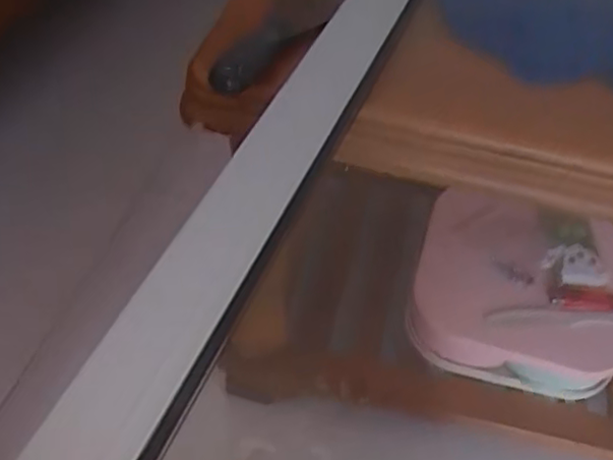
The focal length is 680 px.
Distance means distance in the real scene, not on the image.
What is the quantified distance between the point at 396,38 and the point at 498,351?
37.7 centimetres

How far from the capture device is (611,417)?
0.760m

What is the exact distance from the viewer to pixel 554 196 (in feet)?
1.660

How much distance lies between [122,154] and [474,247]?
3.079ft

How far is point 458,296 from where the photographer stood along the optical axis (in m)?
0.770

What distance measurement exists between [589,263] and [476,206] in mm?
163

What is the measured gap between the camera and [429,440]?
0.809 metres

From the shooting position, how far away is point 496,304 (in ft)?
2.540

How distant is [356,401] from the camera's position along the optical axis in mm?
807

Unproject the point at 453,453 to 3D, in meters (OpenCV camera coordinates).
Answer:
(0.175, 0.265, 0.806)

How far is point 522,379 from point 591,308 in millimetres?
113

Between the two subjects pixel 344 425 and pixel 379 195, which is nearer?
pixel 344 425

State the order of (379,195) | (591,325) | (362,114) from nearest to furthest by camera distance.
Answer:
1. (362,114)
2. (591,325)
3. (379,195)

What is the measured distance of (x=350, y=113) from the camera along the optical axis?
50.4 cm

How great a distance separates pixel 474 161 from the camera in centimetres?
50.1

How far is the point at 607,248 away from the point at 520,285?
0.451ft

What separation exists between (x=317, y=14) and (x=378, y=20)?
6.3 centimetres

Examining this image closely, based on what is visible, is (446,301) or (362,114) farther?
(446,301)

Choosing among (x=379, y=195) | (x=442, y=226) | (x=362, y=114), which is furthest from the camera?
(x=379, y=195)

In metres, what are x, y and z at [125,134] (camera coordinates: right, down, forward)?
(-0.398, -0.210, 1.528)

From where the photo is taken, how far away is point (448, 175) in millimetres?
511

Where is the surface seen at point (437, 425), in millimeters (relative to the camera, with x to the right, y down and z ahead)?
(156, 233, 807)

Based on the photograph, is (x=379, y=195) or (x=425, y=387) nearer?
(x=425, y=387)
